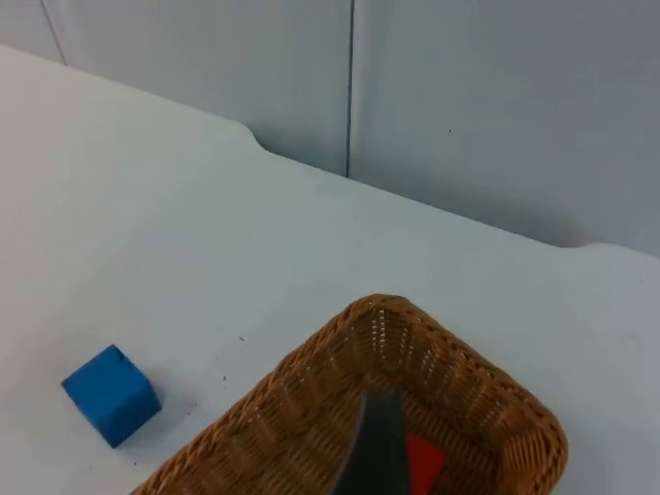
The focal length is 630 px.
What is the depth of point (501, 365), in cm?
55.2
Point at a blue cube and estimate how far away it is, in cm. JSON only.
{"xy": [111, 394], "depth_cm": 48.3}
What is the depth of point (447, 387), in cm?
50.6
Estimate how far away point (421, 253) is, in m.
0.63
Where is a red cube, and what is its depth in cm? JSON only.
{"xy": [423, 458], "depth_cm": 43.8}
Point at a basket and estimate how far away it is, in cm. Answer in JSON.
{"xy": [454, 356], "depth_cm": 48.6}
